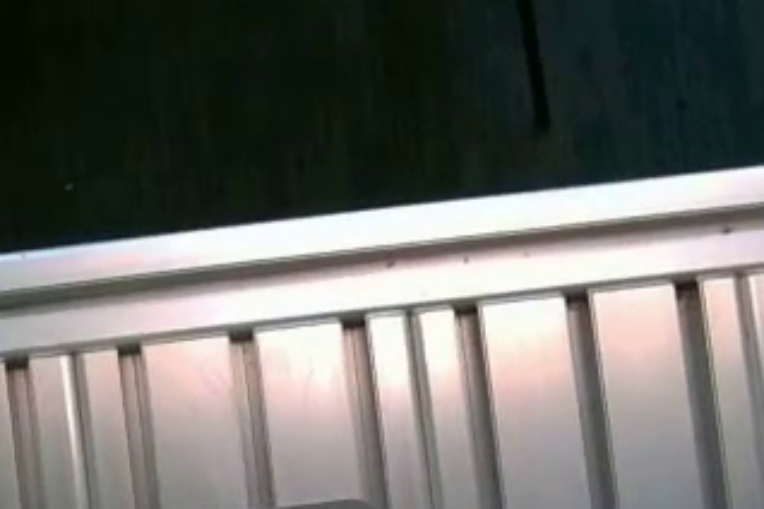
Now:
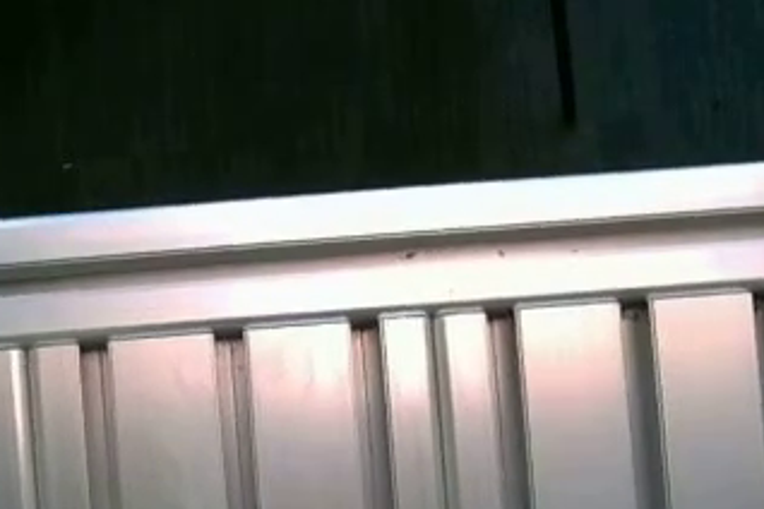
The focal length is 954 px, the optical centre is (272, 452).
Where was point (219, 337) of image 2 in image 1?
[233, 338]
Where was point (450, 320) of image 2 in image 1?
[425, 317]
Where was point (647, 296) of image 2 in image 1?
[587, 290]
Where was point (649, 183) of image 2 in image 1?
[585, 197]
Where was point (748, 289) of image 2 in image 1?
[670, 281]
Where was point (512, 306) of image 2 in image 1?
[476, 303]
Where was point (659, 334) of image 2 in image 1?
[598, 323]
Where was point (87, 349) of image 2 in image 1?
[124, 353]
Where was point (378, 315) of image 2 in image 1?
[365, 315]
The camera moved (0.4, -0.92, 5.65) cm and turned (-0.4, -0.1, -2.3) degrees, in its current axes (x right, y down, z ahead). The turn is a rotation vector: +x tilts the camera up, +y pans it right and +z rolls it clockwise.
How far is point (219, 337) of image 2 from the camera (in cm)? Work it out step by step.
Same point in image 1: (233, 338)
Lens distortion: small
With the camera's turn undone = (233, 338) rotated by (0.4, 0.1, 2.3) degrees = (239, 330)
Disparity in x = 239 - 219 = 20 px
Pixels from centre = 239 - 272 = -33 px
Depth = (focal length × move right - pixels from centre × move ahead) / disparity = (954 × 0.4 - (-33) × 5.65) / 20 = (381.6 - (-186.45)) / 20 = 568.05 / 20 = 28.4 cm
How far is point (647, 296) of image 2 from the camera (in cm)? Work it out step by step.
Same point in image 1: (587, 290)
Lens distortion: small
With the camera's turn undone = (587, 290) rotated by (0.4, 0.1, 2.3) degrees = (596, 296)
Disparity in x = 596 - 647 = -51 px
Pixels from centre = 596 - 272 = 324 px
Depth = (focal length × move right - pixels from centre × move ahead) / disparity = (954 × 0.4 - 324 × 5.65) / (-51) = (381.6 - 1830.6) / (-51) = -1449 / (-51) = 28.4 cm
